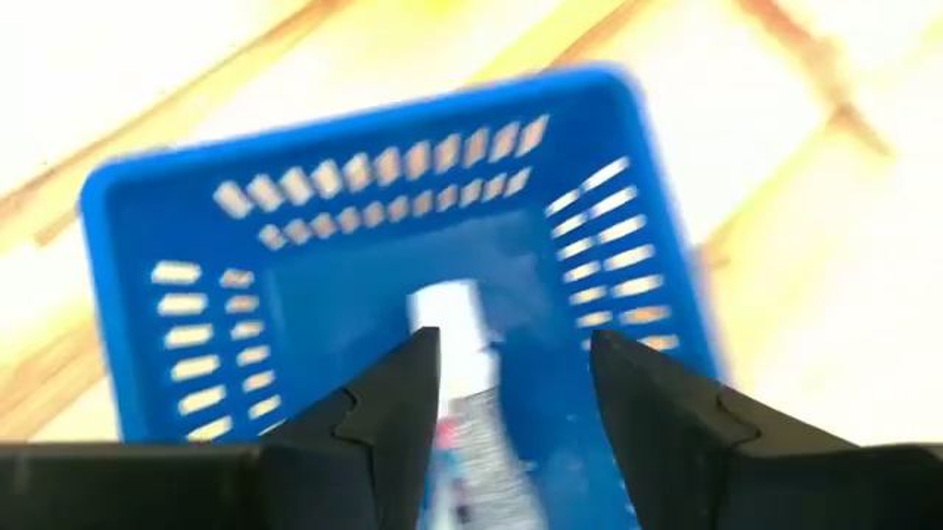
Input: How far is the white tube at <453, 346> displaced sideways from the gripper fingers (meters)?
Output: 0.016 meters to the left
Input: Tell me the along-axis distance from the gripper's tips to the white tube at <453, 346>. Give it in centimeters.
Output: ~2.1 centimeters
